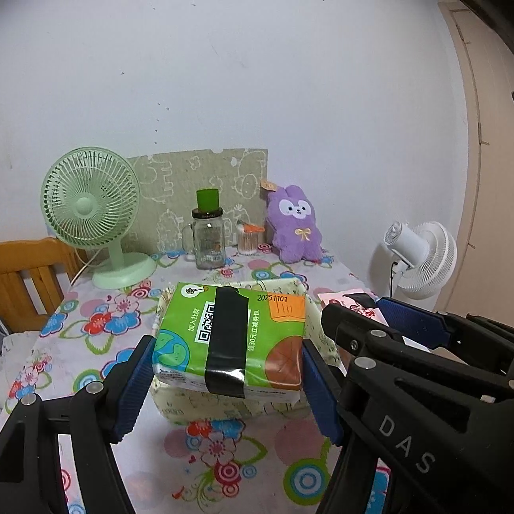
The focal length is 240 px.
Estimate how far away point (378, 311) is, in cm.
13.1
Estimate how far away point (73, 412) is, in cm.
5.6
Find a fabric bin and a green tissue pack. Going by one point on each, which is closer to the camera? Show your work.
Fabric bin: at (222, 407), depth ≈ 22.2 cm
Green tissue pack: at (228, 341), depth ≈ 11.0 cm
Compare the depths: 11.0 < 22.2
Answer: green tissue pack
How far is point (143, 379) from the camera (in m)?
0.091
